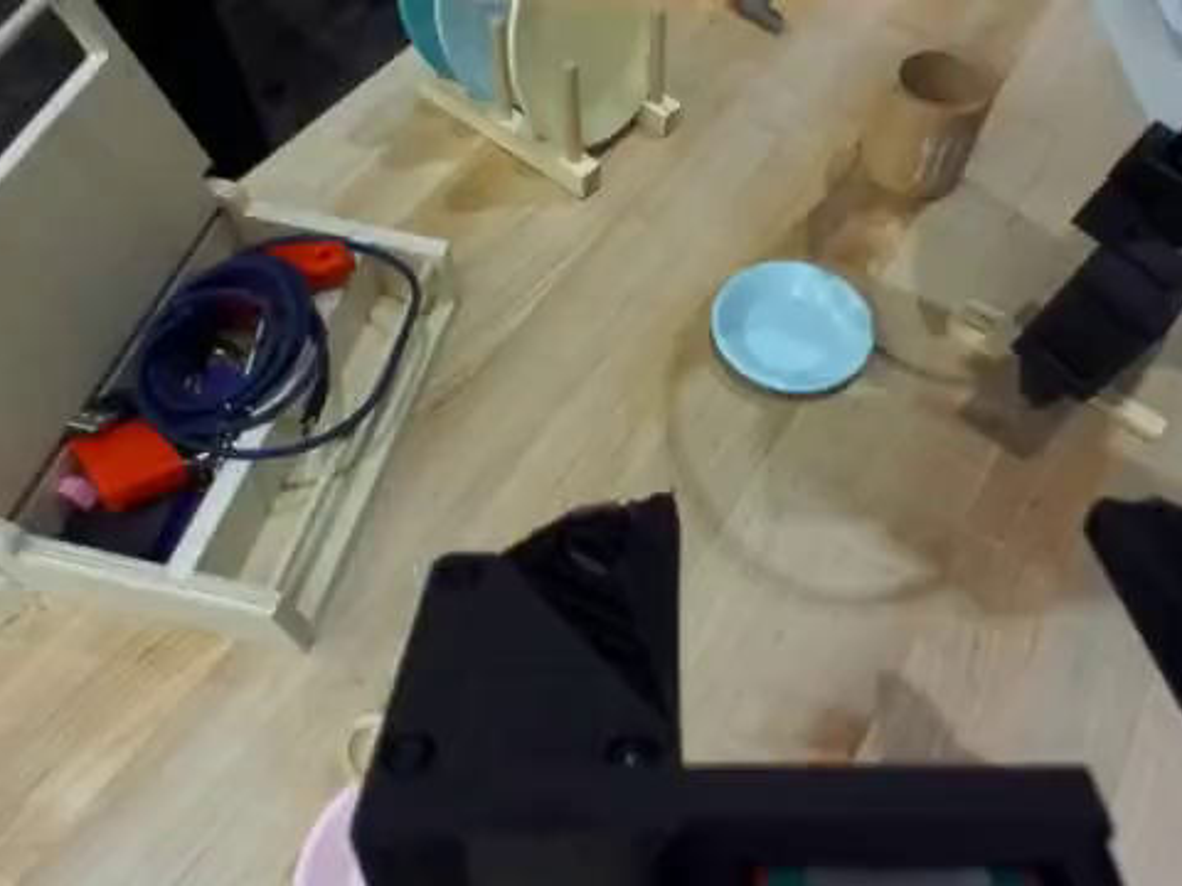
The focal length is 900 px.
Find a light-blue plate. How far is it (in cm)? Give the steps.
Pixel: (796, 331)
Edges: (710, 328), (872, 328)
Apparent span = 872 − 710 = 162 px
True span ≈ 8.0 cm
Distance from the camera = focal length × true span ÷ apparent span = 900 × 8.0 ÷ 162 = 44.4 cm
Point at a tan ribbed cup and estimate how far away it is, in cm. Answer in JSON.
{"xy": [929, 116], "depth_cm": 45.3}
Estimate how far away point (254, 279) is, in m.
0.370
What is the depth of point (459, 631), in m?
0.131
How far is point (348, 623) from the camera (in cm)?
35.5
